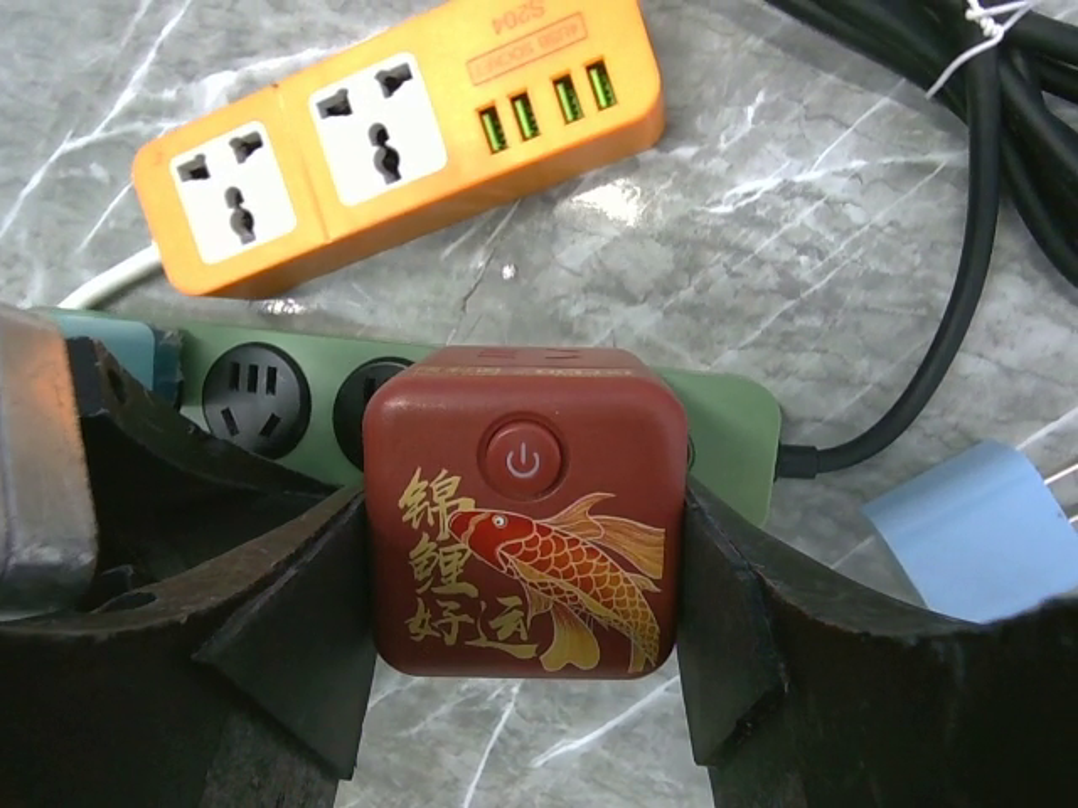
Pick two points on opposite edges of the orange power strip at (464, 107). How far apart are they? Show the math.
Real span ≈ 15.9 cm
Edge pixels: (151, 231), (647, 36)
Apparent span = √((647 − 151)² + (231 − 36)²) = 533 px
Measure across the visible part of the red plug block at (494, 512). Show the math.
Real span ≈ 5.6 cm
Edge pixels: (370, 511), (681, 515)
Apparent span = √((681 − 370)² + (515 − 511)²) = 311 px
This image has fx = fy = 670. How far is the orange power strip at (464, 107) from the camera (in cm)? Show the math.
Distance = focal length × real span / apparent span = 670 × 15.9 / 533 = 20.0 cm
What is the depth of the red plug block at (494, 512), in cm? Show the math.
Distance = focal length × real span / apparent span = 670 × 5.6 / 311 = 12.1 cm
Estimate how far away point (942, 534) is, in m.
0.177
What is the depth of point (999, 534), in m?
0.174
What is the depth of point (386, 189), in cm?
19.1
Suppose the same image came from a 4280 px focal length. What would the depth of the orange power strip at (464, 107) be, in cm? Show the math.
Distance = focal length × real span / apparent span = 4280 × 15.9 / 533 = 127.7 cm
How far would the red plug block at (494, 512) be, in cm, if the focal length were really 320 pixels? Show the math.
Distance = focal length × real span / apparent span = 320 × 5.6 / 311 = 5.8 cm
